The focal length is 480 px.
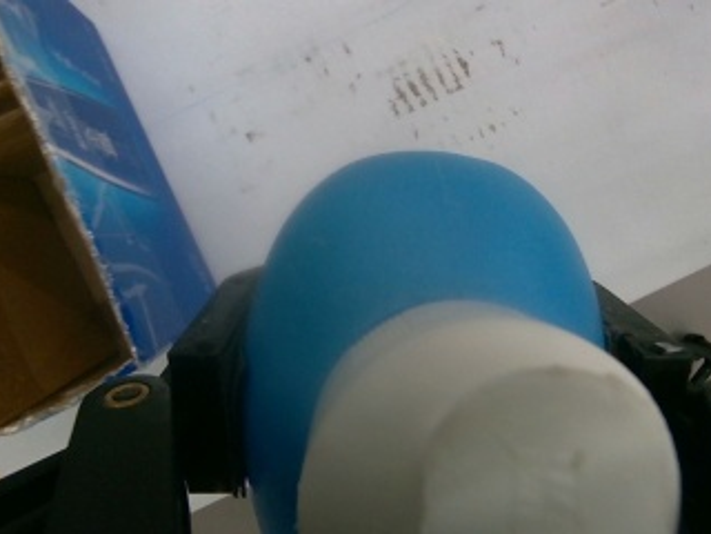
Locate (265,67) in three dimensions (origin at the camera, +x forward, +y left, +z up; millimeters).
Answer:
(380, 71, 157)

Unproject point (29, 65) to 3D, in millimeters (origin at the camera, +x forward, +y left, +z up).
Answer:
(230, 155, 96)

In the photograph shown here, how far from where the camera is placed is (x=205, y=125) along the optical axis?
0.381 meters

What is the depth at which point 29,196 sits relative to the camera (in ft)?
1.176

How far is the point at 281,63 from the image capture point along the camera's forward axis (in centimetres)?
38.1

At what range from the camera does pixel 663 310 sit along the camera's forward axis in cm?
106.0

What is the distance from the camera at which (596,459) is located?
0.169 ft

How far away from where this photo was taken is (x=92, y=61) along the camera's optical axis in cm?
32.5

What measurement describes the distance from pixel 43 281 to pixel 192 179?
0.419 feet

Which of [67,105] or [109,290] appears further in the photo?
[67,105]

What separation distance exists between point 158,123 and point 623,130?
0.379 metres

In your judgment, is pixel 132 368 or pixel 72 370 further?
pixel 72 370

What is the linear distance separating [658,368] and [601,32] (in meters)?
0.412

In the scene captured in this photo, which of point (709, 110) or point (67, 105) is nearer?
point (67, 105)

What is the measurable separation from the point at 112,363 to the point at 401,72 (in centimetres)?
31.9

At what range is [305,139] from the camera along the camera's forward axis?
38.6cm

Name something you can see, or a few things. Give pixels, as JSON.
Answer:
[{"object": "bottle", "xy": [421, 254]}]

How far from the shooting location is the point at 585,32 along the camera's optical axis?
392 mm
